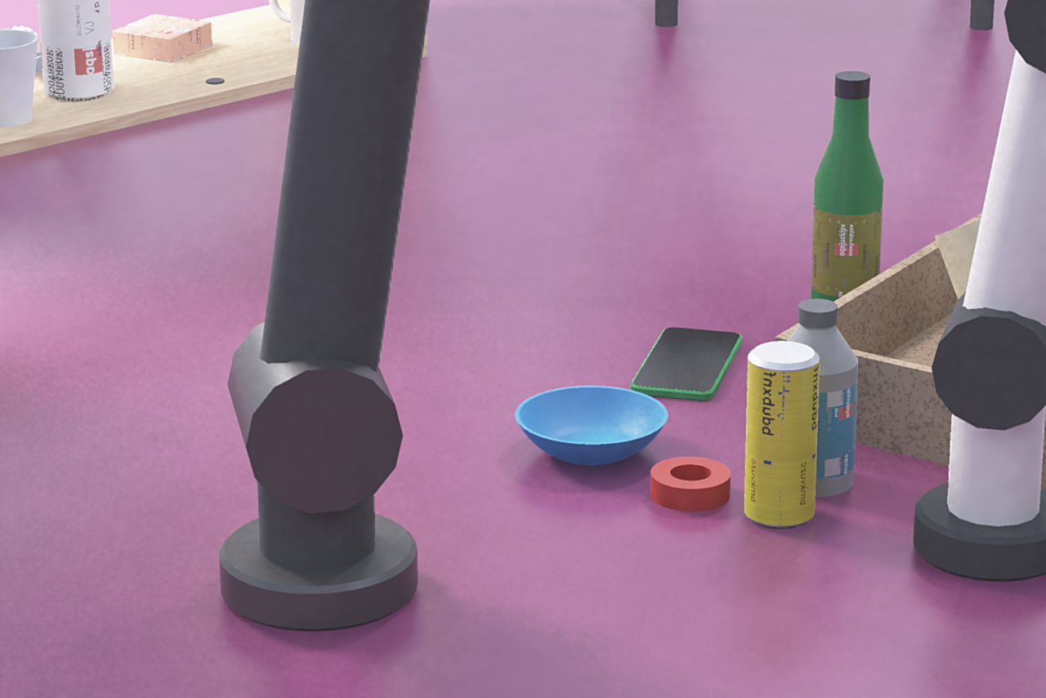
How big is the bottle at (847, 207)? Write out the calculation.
Real size ≈ 19.5 cm
Edges: (844, 294), (852, 71)
Size in pixels = √((852 - 844)² + (294 - 71)²) = 223 px
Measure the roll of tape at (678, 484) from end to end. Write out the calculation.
Real size ≈ 6.0 cm
Edges: (650, 484), (730, 484)
Size in pixels = 730 - 650 = 80 px
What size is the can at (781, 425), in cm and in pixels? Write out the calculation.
Real size ≈ 14.1 cm
Edges: (778, 529), (784, 342)
Size in pixels = √((784 - 778)² + (529 - 342)²) = 187 px
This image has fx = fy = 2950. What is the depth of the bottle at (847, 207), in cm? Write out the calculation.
Depth = focal length · real size / size in pixels = 2950 · 19.5 / 223 = 258.0 cm
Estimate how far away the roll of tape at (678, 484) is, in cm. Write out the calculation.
Depth = focal length · real size / size in pixels = 2950 · 6.0 / 80 = 221.2 cm
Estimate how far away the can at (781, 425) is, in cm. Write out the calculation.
Depth = focal length · real size / size in pixels = 2950 · 14.1 / 187 = 222.4 cm
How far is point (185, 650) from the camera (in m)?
2.03
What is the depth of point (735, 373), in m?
2.51
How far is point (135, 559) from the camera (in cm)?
217.0
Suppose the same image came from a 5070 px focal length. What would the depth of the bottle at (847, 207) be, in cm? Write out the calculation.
Depth = focal length · real size / size in pixels = 5070 · 19.5 / 223 = 443.3 cm
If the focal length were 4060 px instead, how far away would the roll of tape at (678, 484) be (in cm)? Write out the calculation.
Depth = focal length · real size / size in pixels = 4060 · 6.0 / 80 = 304.5 cm
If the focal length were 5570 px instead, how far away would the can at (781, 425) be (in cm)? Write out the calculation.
Depth = focal length · real size / size in pixels = 5570 · 14.1 / 187 = 420.0 cm
